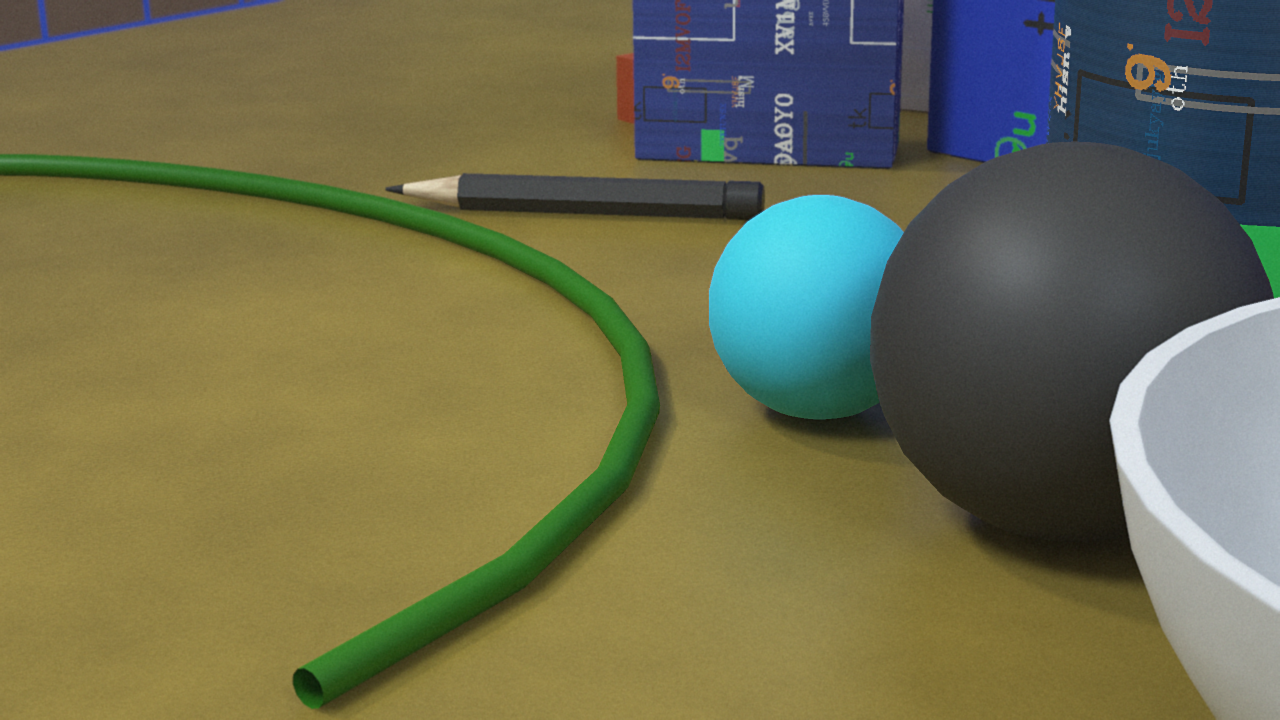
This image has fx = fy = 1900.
How far is the pencil located at (593, 195) from me, looking through this camera? Reply in plain English.
Answer: It's about 18.2 inches away.
How far is the spot at pixel (249, 293) from me, looking through this camera? Reply in plain English.
Answer: It's about 16.3 inches away.
How far is the ball located at (803, 304) from me, looking through this camera? Reply in plain English.
Answer: It's about 12.5 inches away.
How far is the spot at pixel (1123, 187) from me, looking through this camera? Reply in plain English.
Answer: It's about 10.6 inches away.
How far is the spot at pixel (673, 95) from me, looking through this camera? Reply in plain English.
Answer: It's about 20.0 inches away.
